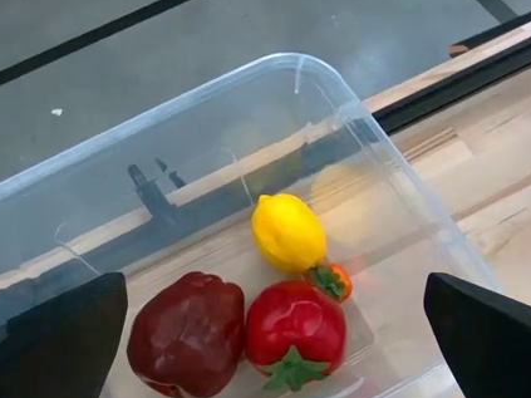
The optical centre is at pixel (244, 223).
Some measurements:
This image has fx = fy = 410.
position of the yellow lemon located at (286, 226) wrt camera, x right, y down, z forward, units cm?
[3.2, 0.2, 29.9]
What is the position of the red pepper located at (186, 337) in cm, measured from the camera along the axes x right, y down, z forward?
[-3.6, 7.2, 25.8]
